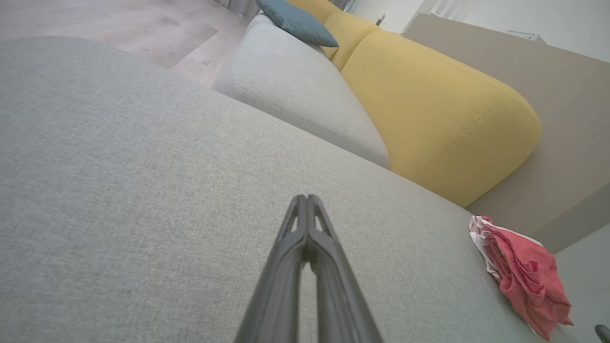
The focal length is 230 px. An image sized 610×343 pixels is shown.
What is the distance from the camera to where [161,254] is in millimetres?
162

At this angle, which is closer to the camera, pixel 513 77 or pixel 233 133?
pixel 233 133

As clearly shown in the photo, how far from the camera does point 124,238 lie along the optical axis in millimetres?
157

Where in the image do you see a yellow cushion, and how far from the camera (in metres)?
[429, 95], 0.760 metres

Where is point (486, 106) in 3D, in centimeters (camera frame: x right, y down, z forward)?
(48.2, -19.9, 60.3)

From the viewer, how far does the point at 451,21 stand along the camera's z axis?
125.2 cm

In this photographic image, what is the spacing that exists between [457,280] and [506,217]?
58.9cm

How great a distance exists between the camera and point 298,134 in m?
0.419

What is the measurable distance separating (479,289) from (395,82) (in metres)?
0.848

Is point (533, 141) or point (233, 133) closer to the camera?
point (233, 133)

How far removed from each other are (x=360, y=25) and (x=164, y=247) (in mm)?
1858

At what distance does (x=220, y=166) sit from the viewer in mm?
246

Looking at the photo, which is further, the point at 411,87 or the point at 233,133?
the point at 411,87

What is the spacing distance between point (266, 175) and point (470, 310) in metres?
0.313

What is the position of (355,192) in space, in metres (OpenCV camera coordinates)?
(0.075, 0.016, 0.348)

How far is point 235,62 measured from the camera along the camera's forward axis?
2.137 feet

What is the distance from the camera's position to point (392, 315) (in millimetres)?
226

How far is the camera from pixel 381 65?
110.6 cm
